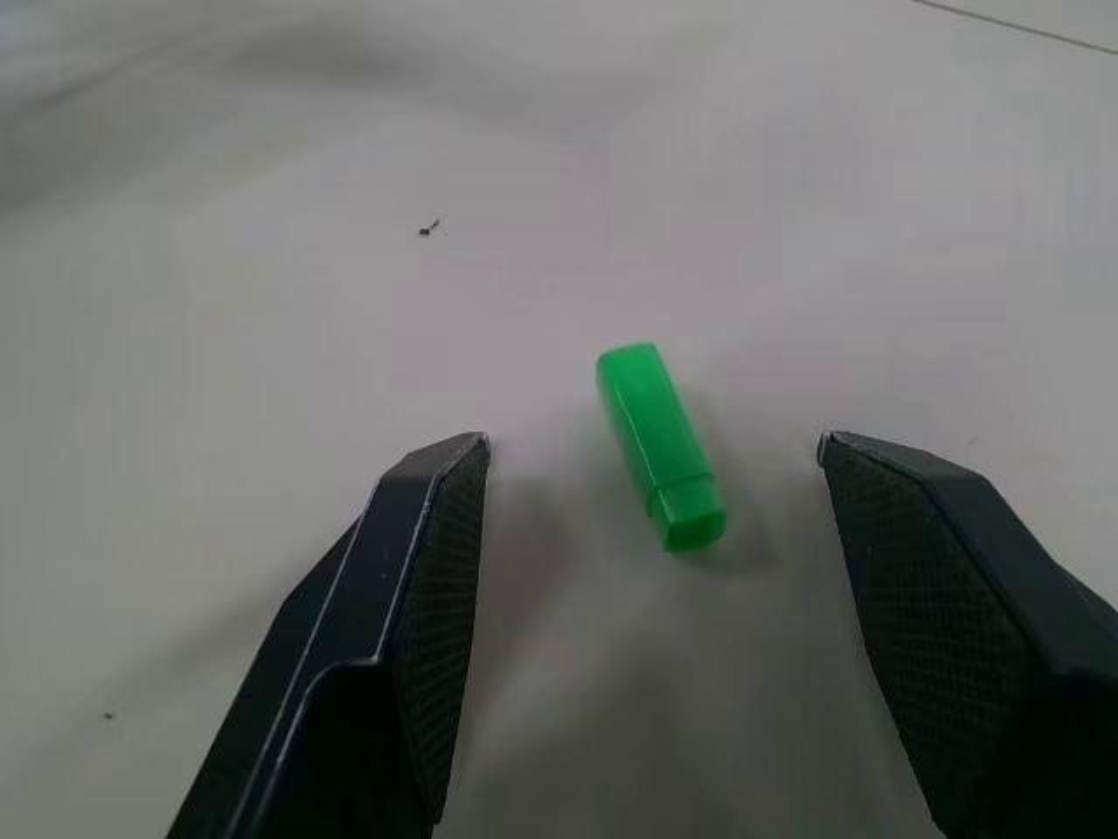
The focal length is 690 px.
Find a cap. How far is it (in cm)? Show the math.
Location: (659, 441)
Edges: (618, 346), (703, 547)
Apparent size = sqrt((703 - 618)**2 + (547 - 346)**2) = 218 px
Real size ~ 3.3 cm
Distance = focal length * real size / apparent size = 690 * 3.3 / 218 = 10.4 cm
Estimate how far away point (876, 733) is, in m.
0.08
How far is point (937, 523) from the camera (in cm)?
6.8
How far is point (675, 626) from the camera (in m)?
0.09
